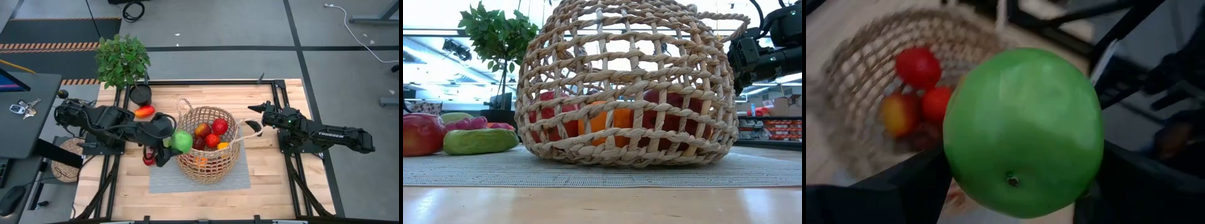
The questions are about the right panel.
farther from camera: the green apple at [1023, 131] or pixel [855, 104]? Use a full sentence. In terms of distance to the camera, between the green apple at [1023, 131] and pixel [855, 104] the larger belongs to pixel [855, 104].
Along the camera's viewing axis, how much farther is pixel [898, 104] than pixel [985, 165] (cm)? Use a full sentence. The distance from the camera to pixel [898, 104] exceeds that to pixel [985, 165] by 28.0 cm.
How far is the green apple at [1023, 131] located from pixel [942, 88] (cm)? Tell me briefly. Straight-line distance, the green apple at [1023, 131] to pixel [942, 88]: 36.2 cm.
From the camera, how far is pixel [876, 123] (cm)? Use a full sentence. Measured from the camera, pixel [876, 123] is 37.5 cm away.
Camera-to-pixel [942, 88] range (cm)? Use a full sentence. Pixel [942, 88] sits 40.2 cm from the camera.
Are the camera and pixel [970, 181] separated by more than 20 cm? No
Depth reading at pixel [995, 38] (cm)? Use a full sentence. The estimated depth of pixel [995, 38] from the camera is 34.0 cm.
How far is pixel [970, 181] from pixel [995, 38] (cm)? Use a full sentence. Pixel [995, 38] lies at a distance from pixel [970, 181] of about 30.0 cm.
